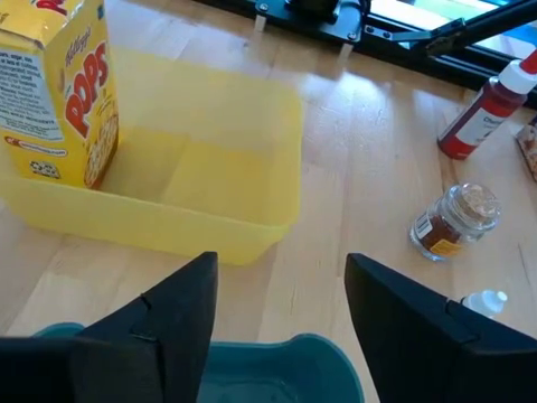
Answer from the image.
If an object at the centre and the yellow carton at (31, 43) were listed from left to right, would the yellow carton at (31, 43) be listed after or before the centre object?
before
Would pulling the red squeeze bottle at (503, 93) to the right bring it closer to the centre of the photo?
no
